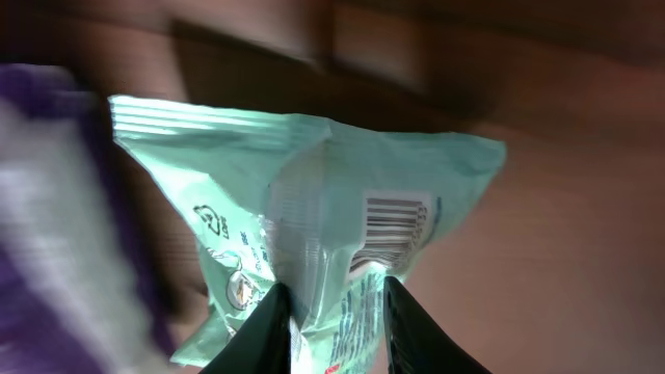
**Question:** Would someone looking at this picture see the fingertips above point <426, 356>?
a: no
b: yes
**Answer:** b

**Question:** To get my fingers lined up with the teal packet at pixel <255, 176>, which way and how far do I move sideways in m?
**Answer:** 0.018 meters left

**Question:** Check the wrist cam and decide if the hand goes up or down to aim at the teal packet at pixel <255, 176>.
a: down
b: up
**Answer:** b

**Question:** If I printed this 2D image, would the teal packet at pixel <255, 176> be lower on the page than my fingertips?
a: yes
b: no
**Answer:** b

